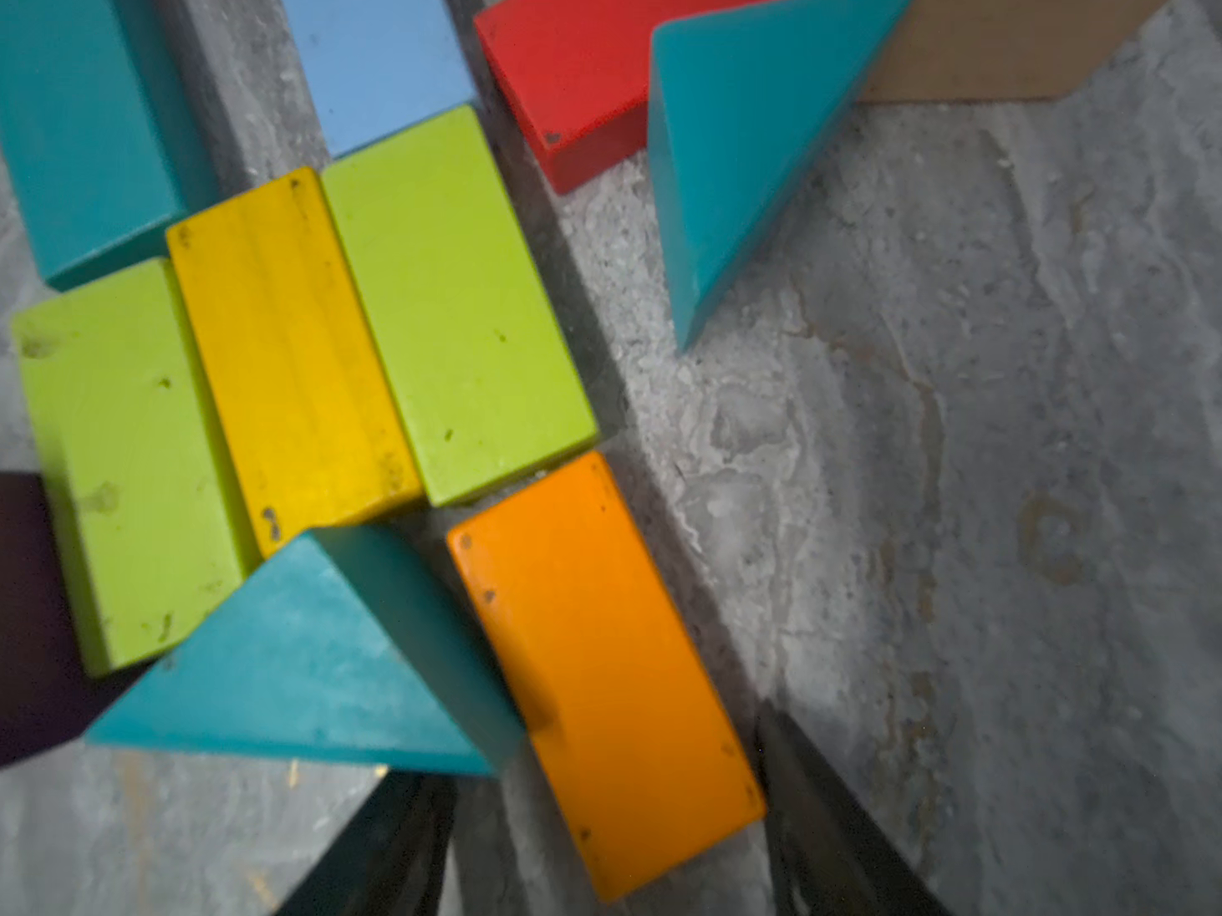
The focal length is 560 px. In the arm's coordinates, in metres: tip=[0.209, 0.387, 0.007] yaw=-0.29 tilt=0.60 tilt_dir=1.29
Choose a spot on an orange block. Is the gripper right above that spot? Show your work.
Orange block: pixel (594, 662)
Going straight down, the gripper lands at: (612, 750)
Error right in the image ≈ -0.003 m
Error up in the image ≈ 0.016 m
Image right, in the arm's axes = (cos(yaw), sin(yaw)) = (cos(-0.29), sin(-0.29)) = (0.958, -0.286)
Image up, in the arm's axes = (-sin(yaw), cos(yaw)) = (0.286, 0.958)
Move = error right × image right + error up × image up = -0.003 × (0.958, -0.286) + 0.016 × (0.286, 0.958) = (0.002, 0.016) m
Goal = tip + move = (0.209, 0.387) + (0.002, 0.016) = (0.211, 0.403) m
Length of the move = √(0.002² + 0.016²) = 0.016 m
Lined up (within 0.02 m)? 0.016 < 0.02, so yes
